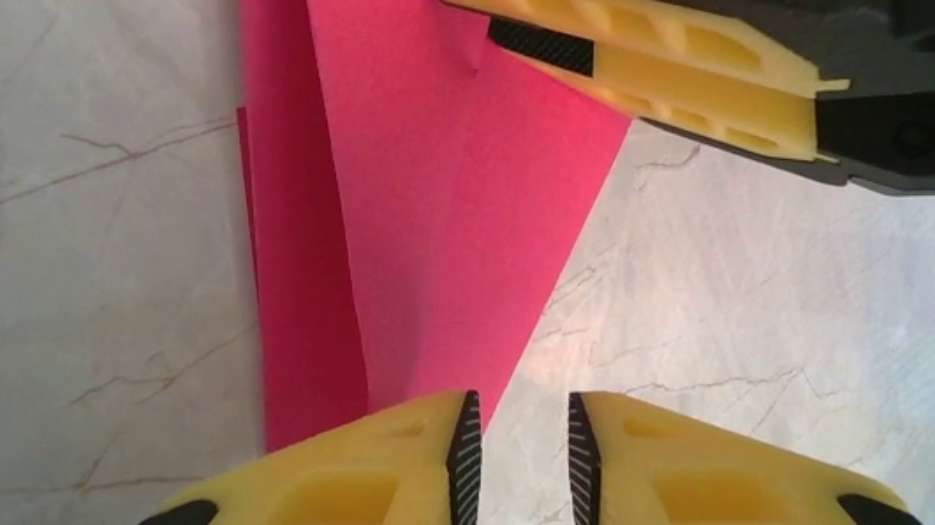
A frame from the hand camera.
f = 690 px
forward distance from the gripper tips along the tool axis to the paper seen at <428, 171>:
1.3 inches
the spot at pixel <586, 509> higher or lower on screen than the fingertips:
lower
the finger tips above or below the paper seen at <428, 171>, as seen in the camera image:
below
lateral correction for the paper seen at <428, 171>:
left
